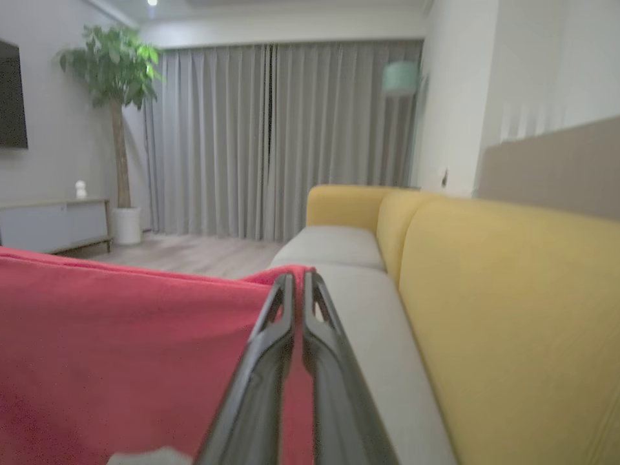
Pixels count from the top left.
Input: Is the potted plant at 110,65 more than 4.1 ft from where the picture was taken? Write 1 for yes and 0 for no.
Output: 1
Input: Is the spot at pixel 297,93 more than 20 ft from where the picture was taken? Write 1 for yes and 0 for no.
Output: 0
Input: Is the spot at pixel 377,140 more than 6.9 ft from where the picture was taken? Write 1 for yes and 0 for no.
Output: 1
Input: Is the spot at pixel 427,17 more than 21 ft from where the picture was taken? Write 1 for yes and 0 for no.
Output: 0
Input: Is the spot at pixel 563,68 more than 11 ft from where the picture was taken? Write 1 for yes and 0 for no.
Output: 0
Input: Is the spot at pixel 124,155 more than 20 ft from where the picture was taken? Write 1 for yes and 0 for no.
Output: 0
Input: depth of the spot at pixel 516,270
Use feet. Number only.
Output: 1.5
